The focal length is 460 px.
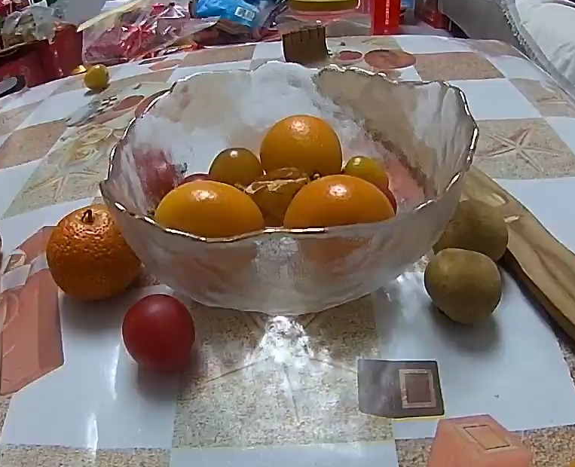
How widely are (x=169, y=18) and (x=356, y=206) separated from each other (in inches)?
29.59

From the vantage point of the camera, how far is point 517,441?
109mm

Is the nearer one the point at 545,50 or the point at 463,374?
the point at 463,374

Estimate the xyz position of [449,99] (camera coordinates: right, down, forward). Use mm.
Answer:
(58, -53, 162)

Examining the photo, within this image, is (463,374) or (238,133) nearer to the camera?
(463,374)

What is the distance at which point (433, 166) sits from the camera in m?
0.180

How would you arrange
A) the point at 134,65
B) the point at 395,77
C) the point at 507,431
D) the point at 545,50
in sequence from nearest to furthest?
the point at 507,431 → the point at 395,77 → the point at 134,65 → the point at 545,50

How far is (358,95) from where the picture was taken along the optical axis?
7.95 inches

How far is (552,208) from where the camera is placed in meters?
0.190

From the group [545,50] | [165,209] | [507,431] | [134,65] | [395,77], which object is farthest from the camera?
[545,50]

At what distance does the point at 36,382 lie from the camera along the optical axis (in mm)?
138

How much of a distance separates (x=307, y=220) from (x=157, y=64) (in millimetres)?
322

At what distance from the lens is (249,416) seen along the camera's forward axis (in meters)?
0.123

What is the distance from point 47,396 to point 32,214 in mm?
123

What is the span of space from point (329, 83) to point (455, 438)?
156 millimetres

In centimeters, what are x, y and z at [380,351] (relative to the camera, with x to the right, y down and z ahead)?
(2.9, 3.6, 13.7)

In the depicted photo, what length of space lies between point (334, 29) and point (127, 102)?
45.1 centimetres

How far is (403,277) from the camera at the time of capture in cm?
16.2

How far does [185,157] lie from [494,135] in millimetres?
168

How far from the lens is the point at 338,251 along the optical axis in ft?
0.366

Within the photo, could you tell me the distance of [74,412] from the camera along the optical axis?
0.127 m

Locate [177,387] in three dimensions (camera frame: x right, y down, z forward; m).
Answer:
(-0.034, 0.045, 0.132)

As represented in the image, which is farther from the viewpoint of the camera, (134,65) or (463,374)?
(134,65)
